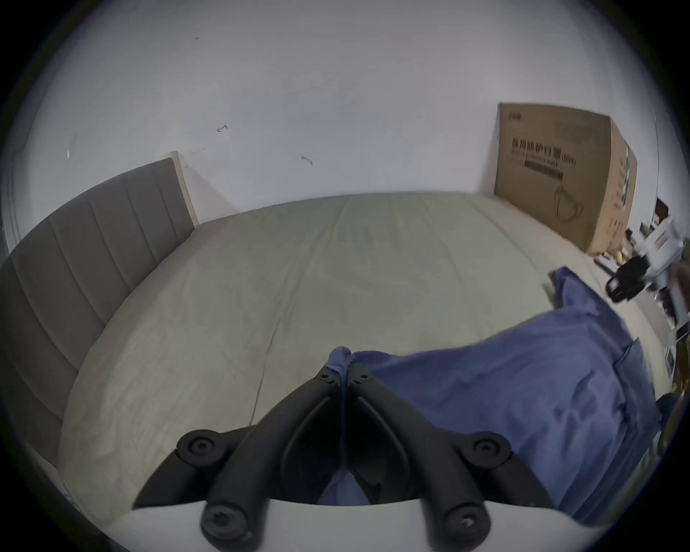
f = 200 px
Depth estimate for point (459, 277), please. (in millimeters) 318 mm
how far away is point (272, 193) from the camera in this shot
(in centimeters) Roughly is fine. 79 cm
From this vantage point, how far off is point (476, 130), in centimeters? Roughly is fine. 65 cm
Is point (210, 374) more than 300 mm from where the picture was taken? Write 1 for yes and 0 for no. 0
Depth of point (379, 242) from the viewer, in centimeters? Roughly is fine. 44 cm
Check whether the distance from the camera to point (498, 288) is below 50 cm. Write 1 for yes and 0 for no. 1
